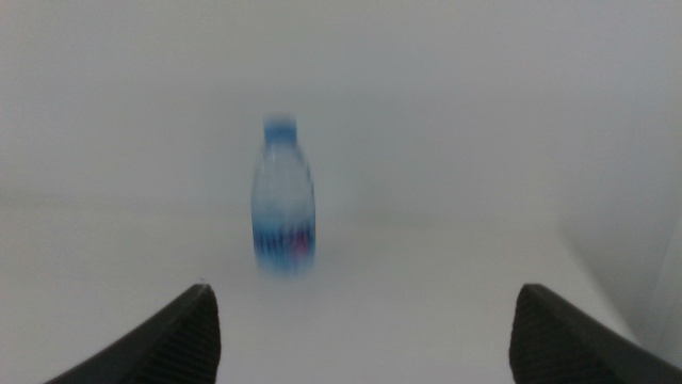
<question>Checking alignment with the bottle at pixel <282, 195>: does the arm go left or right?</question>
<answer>left</answer>
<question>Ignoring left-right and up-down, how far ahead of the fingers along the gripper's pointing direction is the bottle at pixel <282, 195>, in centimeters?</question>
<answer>34.5 cm</answer>
